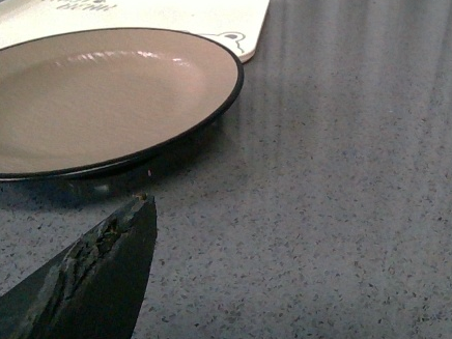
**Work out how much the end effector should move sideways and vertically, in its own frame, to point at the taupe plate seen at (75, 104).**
6.9 inches to the left; 3.5 inches down

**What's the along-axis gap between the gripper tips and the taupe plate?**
8.5 inches

